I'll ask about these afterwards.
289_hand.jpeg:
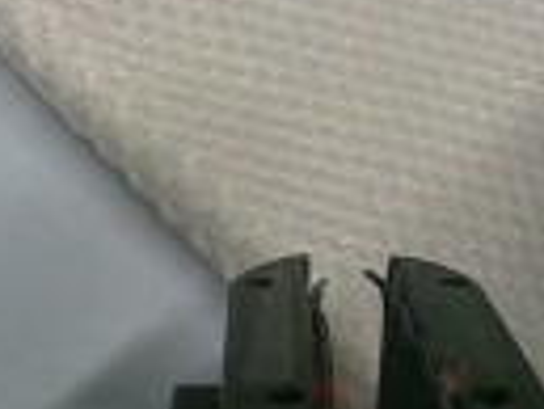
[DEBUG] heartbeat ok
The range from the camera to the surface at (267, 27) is 15.0 centimeters.
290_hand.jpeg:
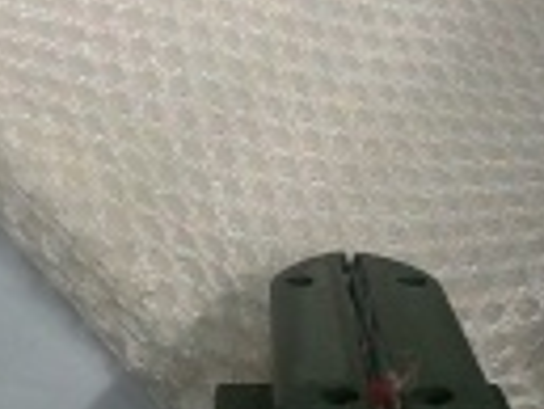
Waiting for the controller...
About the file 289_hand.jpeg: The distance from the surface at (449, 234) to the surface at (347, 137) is 2.1 centimeters.
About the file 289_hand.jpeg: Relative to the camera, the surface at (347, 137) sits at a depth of 14.3 centimeters.
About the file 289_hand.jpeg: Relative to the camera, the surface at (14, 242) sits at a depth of 12.8 centimeters.
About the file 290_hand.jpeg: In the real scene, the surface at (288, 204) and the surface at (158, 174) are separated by 1.7 centimeters, point to point.
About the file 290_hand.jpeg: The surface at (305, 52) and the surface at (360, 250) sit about 3.1 centimeters from each other.
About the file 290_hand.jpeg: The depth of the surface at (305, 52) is 12.7 centimeters.
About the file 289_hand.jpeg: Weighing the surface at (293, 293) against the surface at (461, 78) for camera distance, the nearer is the surface at (293, 293).
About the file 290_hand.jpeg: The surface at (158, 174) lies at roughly 11.3 centimeters from the camera.
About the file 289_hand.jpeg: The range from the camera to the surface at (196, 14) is 14.7 centimeters.
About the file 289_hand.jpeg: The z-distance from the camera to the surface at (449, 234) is 13.8 centimeters.
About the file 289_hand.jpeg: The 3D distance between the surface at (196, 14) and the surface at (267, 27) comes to 1.2 centimeters.
